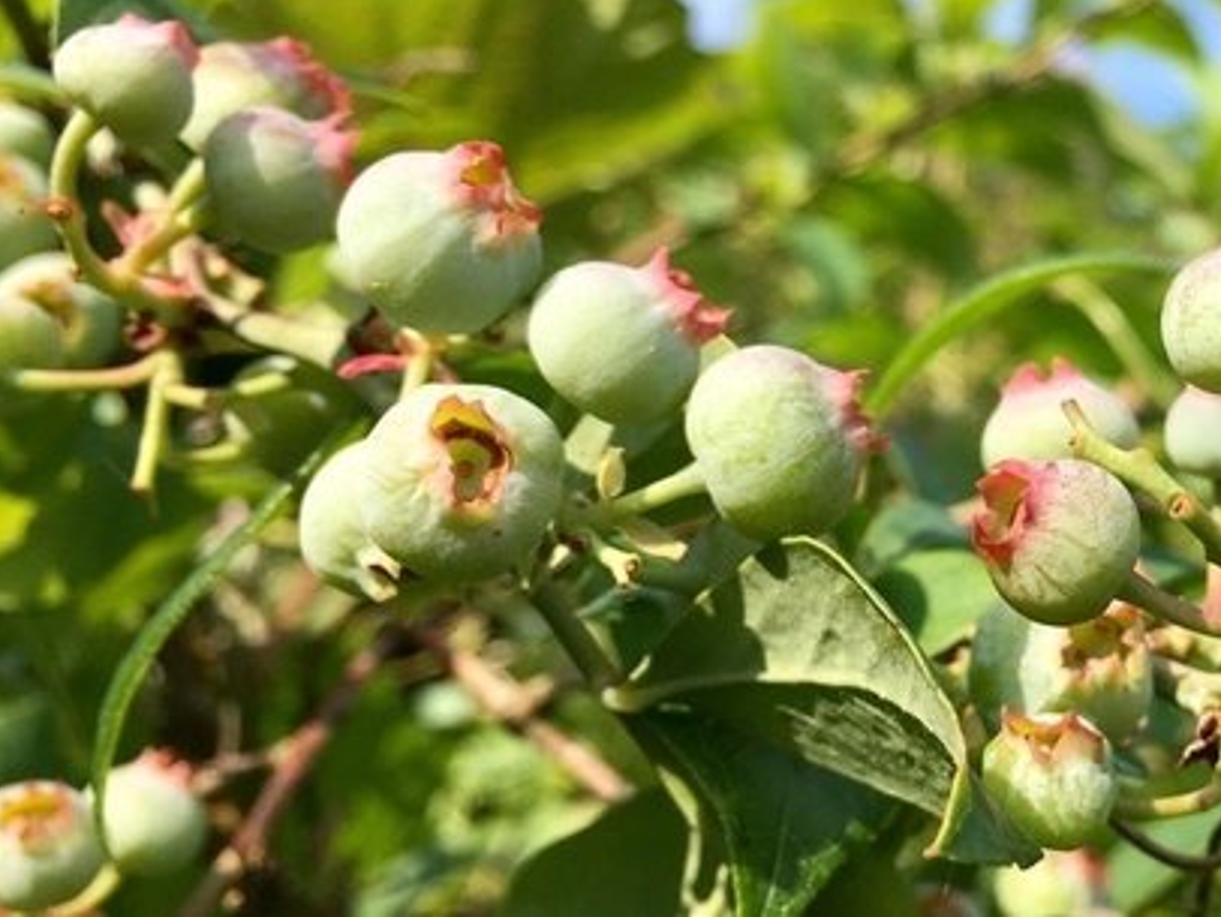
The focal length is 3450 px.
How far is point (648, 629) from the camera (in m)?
0.18
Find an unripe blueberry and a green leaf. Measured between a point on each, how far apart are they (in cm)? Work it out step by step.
Unripe blueberry: pixel (440, 239), depth: about 17.4 cm
Green leaf: pixel (169, 623), depth: about 17.6 cm
Difference in the image plane: about 2.4 cm
Depth difference = 17.6 - 17.4 = 0.2 cm
Distance = sqrt(difference in the image plane^2 + depth difference^2) = sqrt(2.4^2 + 0.2^2) = 2.4 cm
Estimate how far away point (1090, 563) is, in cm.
16.0
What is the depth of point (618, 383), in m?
0.17
